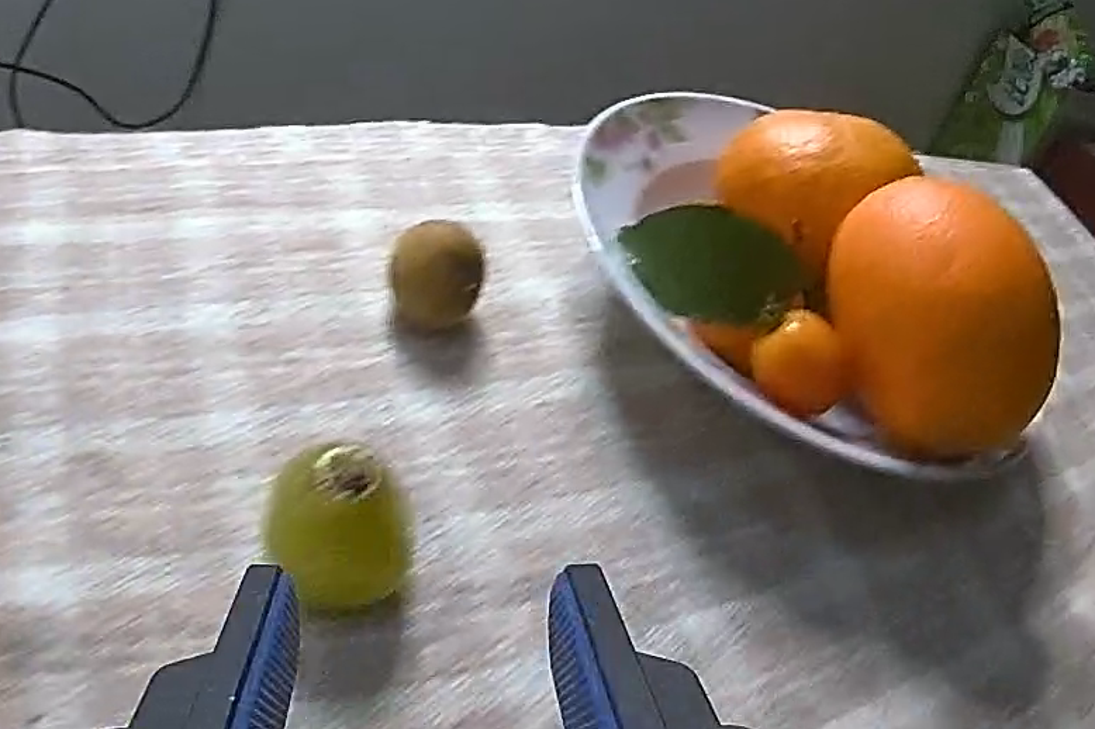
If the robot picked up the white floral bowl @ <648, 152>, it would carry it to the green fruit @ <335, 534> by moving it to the left in the frame.
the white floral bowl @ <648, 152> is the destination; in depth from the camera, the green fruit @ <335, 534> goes farther
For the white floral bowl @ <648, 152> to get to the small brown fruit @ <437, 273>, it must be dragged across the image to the left.
